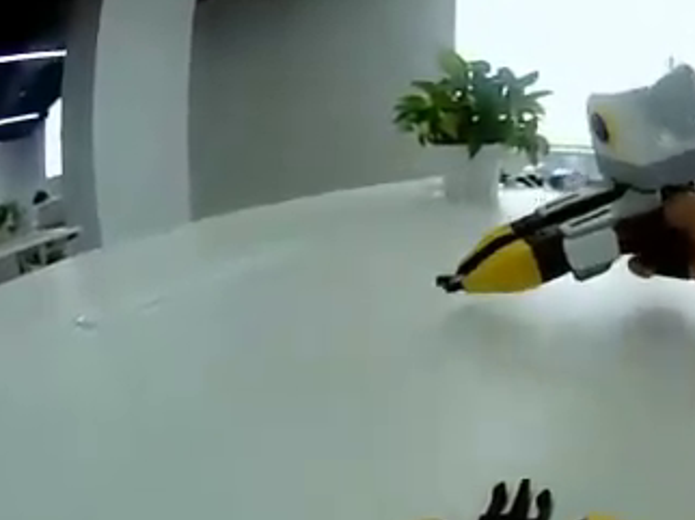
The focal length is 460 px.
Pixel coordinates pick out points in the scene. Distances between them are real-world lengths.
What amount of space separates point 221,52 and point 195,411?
3.637 metres

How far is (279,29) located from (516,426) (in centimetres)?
332.1

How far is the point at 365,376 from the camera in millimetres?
223

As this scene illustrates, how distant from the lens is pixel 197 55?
3422mm

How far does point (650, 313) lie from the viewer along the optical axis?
25.3 centimetres

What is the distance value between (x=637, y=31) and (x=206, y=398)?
2584 millimetres

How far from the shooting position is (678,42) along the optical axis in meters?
1.740

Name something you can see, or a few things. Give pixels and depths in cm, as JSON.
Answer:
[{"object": "white table", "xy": [111, 417], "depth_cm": 20.8}, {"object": "potted plant", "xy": [471, 108], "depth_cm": 97.8}]

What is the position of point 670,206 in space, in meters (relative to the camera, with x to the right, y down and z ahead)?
(0.190, -0.038, 0.226)

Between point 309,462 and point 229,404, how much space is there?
0.220 ft

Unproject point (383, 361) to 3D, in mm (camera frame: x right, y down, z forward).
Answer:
(18, 53, 237)

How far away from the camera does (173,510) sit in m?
0.140

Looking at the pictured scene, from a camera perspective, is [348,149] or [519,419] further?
[348,149]

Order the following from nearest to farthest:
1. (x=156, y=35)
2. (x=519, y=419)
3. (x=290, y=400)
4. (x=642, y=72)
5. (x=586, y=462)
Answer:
(x=586, y=462), (x=519, y=419), (x=290, y=400), (x=642, y=72), (x=156, y=35)

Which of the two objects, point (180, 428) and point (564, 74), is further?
point (564, 74)

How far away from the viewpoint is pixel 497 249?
11.44 inches

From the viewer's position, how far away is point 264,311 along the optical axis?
0.343 meters

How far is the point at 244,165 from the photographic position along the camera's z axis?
10.807 ft
